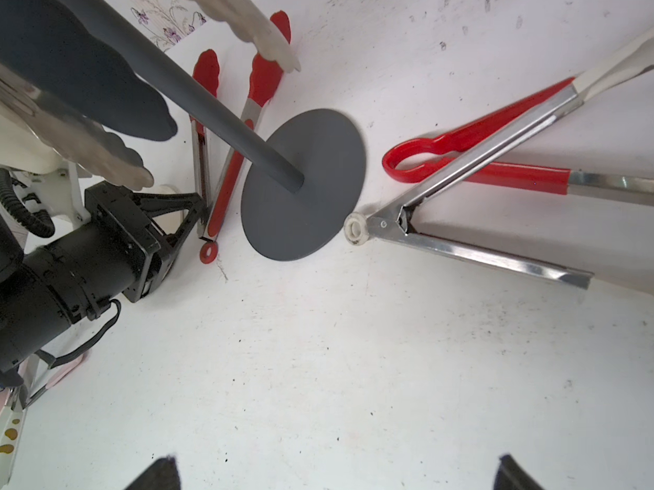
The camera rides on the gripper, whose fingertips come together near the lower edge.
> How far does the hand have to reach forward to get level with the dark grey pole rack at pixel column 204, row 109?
~19.6 cm
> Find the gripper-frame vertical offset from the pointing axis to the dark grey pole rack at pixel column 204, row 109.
Up: 7.7 cm
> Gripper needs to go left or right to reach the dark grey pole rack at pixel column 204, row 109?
Left
